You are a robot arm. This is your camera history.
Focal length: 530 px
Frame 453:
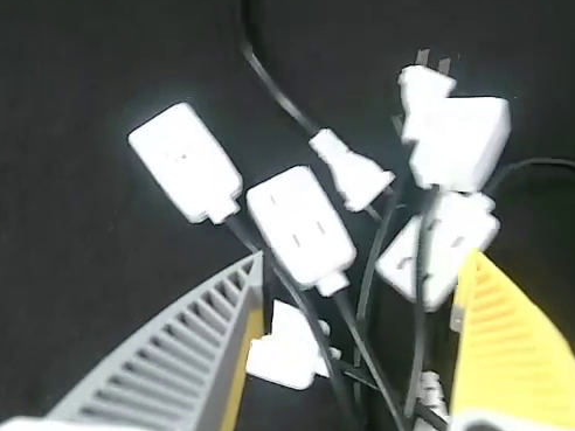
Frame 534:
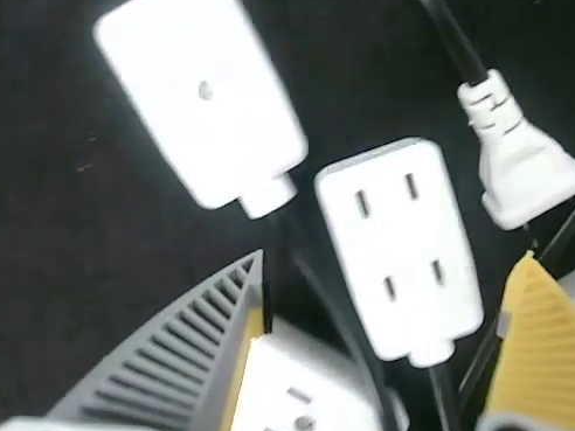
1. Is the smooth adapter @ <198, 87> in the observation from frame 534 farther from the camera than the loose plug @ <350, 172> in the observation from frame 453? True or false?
false
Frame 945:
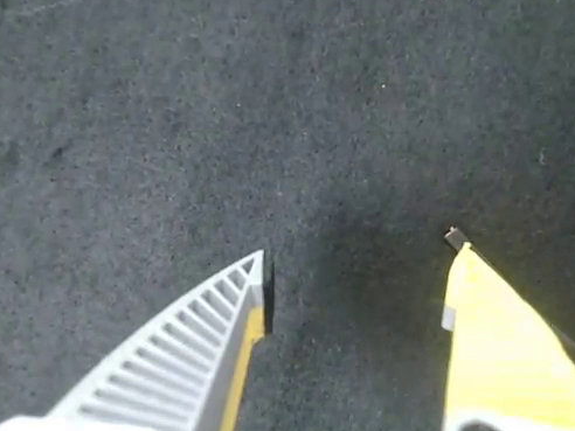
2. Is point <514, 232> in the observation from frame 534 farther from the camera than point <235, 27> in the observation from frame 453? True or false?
false
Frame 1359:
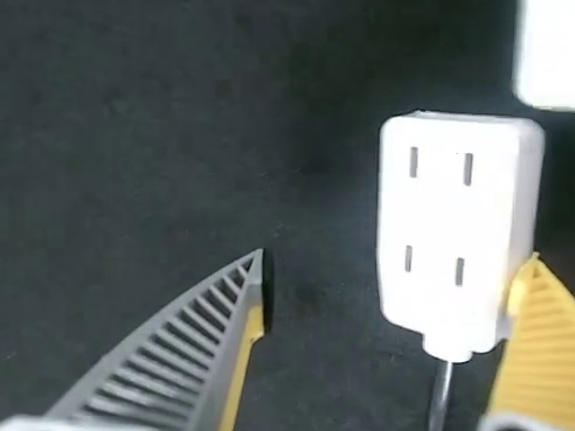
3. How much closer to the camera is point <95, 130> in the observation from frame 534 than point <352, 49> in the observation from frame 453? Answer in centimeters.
14.7 cm
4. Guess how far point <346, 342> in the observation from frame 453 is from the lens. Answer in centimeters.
approximately 22.6 cm
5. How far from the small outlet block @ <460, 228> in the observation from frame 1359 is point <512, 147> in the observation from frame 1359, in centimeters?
approximately 2.0 cm
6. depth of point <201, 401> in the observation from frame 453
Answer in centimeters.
approximately 8.6 cm
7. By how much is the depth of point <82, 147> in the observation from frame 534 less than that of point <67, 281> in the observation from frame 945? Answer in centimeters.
2.0 cm
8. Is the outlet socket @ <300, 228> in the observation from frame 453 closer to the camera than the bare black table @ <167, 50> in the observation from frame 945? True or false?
false
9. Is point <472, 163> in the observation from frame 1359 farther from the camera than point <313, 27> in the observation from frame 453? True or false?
false
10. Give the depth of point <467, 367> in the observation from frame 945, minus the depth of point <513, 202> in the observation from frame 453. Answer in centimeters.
-16.0 cm
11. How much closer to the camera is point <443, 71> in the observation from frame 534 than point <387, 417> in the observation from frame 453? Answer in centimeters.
9.5 cm
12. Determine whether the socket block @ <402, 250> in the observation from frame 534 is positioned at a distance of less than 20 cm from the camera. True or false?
true
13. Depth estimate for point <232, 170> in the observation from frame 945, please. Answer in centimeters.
approximately 13.9 cm
